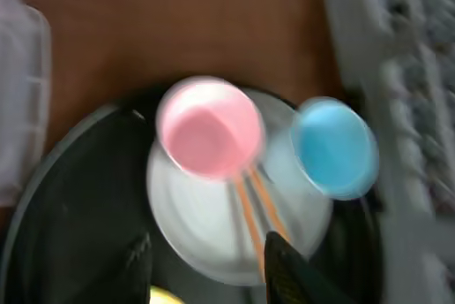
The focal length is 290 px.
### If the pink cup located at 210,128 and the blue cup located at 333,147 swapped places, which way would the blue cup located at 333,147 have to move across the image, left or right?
left

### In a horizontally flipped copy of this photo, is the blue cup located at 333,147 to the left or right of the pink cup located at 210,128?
left

